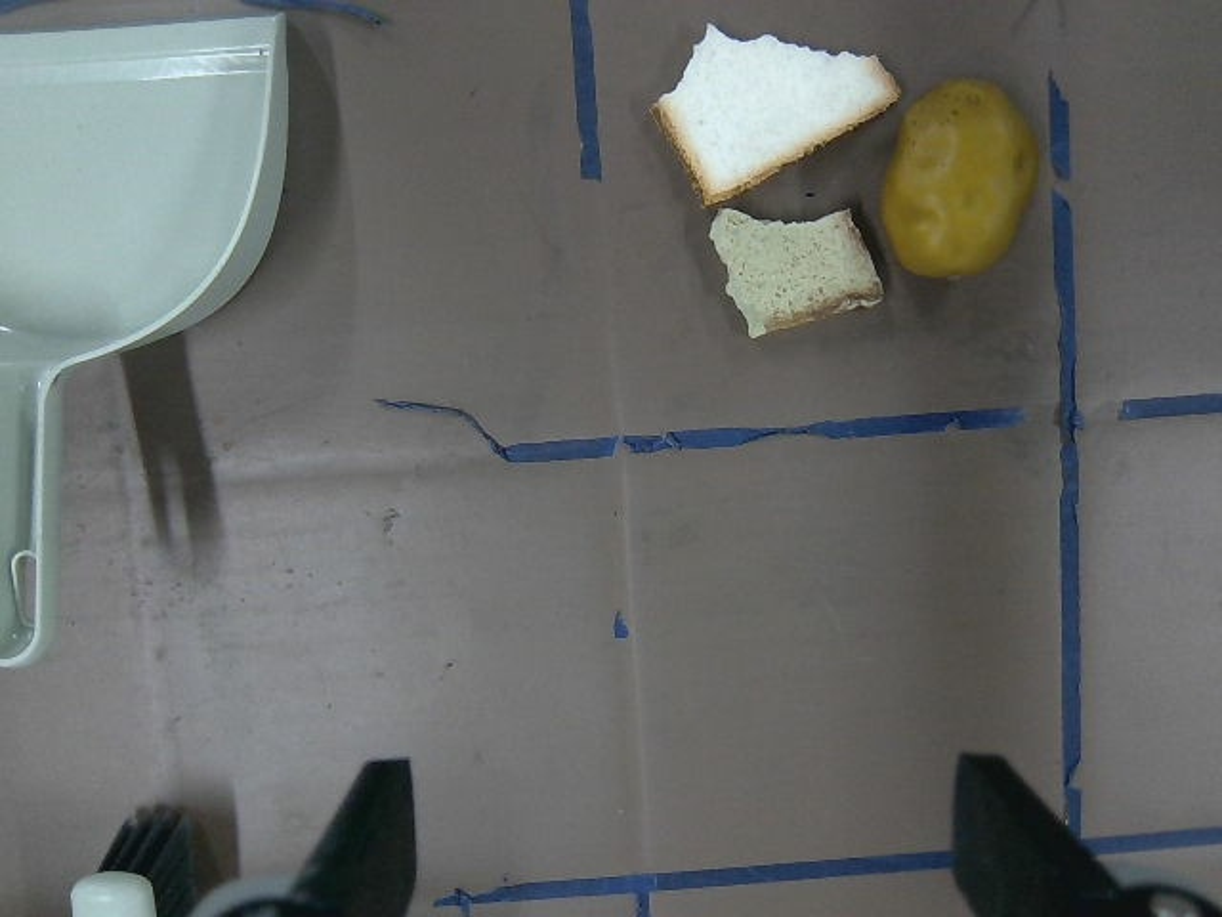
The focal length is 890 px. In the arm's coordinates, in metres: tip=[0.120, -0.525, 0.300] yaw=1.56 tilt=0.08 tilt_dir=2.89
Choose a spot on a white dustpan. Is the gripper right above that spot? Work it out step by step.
White dustpan: pixel (142, 132)
Spot straight below the gripper: (629, 549)
Error right in the picture ≈ -0.236 m
Error up in the picture ≈ 0.216 m
Picture right, in the arm's axes = (cos(yaw), sin(yaw)) = (cos(1.56), sin(1.56)) = (0.011, 1.000)
Picture up, in the arm's axes = (-sin(yaw), cos(yaw)) = (-1.000, 0.011)
Move = error right × picture right + error up × picture up = -0.236 × (0.011, 1.000) + 0.216 × (-1.000, 0.011) = (-0.219, -0.234) m
New position = tip + move = (0.120, -0.525) + (-0.219, -0.234) = (-0.099, -0.759) m
Length of the move = √((-0.219)² + (-0.234)²) = 0.320 m
Lined up (within 0.02 m)? 0.320 ≥ 0.02, so no
